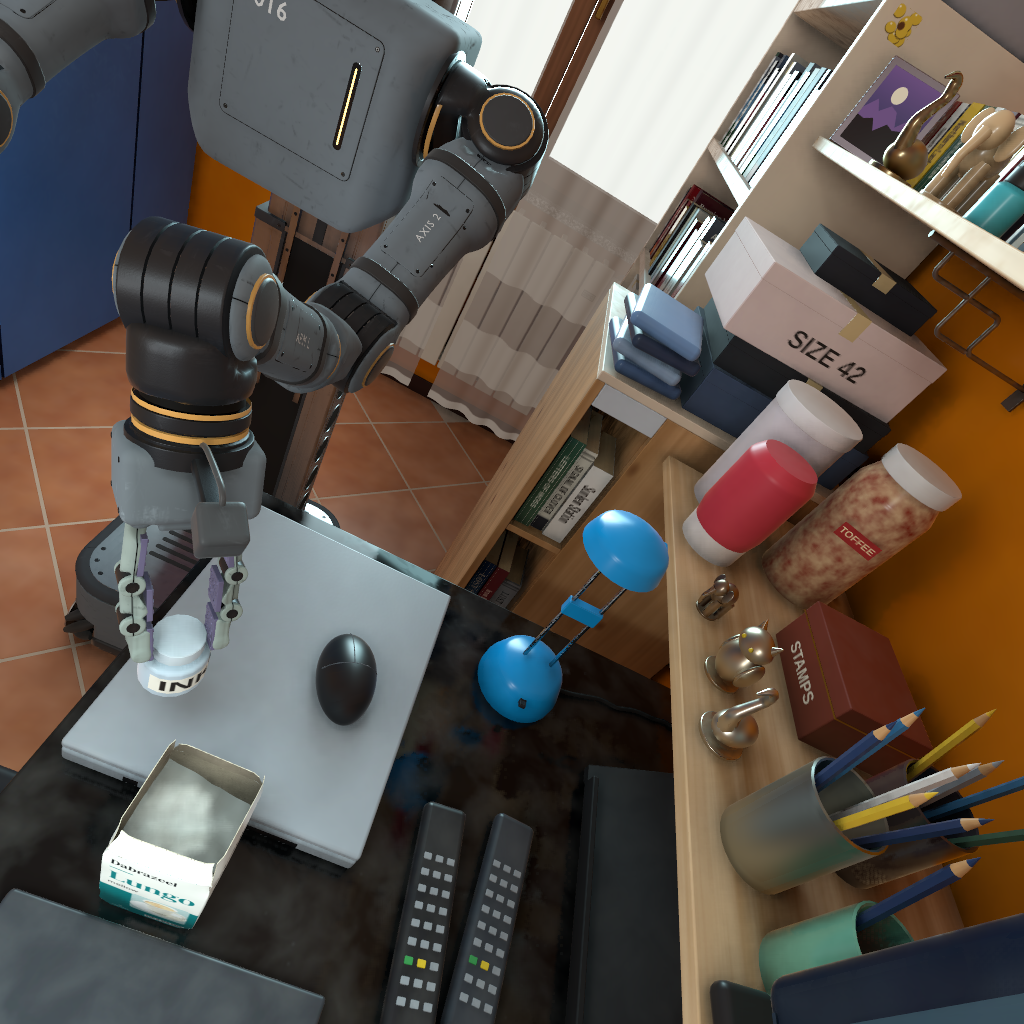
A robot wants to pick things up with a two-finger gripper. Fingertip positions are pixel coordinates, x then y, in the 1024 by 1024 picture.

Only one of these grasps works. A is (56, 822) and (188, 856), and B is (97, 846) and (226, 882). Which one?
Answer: B

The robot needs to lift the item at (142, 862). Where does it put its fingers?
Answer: [[89, 861], [234, 868]]

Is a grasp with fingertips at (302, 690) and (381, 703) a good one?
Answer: Yes

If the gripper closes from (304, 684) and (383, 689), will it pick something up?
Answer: Yes

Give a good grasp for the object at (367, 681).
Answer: [[305, 677], [381, 679]]

